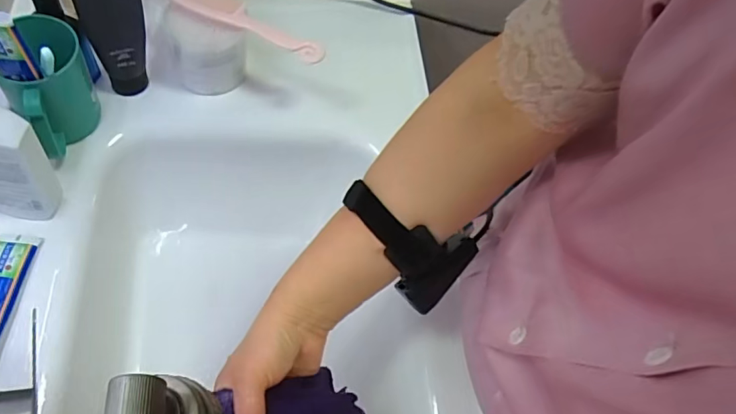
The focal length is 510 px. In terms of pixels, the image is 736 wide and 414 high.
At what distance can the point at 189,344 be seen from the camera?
24.01 inches

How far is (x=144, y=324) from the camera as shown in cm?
59.1

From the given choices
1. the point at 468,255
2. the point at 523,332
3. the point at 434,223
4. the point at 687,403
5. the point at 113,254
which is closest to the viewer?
the point at 687,403

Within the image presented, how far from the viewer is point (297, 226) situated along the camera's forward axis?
2.056 ft

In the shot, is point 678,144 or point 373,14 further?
point 373,14

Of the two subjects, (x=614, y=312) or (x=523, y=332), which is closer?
(x=614, y=312)

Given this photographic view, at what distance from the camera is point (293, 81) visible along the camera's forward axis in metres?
0.615

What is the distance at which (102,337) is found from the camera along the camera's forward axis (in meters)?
0.569

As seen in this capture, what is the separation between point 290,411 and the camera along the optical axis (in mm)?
373

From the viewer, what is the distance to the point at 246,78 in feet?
1.989

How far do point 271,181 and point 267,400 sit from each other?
0.962ft

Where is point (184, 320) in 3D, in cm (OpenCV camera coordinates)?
(-23.2, 14.3, 60.9)

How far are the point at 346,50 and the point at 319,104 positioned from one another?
0.099 m

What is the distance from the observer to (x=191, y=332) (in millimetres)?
611

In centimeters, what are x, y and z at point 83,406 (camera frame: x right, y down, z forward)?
(-33.5, 23.6, 54.7)

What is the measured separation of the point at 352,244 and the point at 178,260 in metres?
0.317

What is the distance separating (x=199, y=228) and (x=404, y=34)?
0.375 m

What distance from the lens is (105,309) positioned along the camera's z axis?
1.874 ft

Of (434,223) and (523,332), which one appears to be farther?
(434,223)

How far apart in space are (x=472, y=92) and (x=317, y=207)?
1.020ft

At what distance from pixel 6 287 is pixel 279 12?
1.567ft

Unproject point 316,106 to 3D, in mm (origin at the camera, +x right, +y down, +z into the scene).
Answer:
(-63, -119, 607)

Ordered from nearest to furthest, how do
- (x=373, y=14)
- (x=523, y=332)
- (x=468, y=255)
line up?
(x=523, y=332)
(x=468, y=255)
(x=373, y=14)
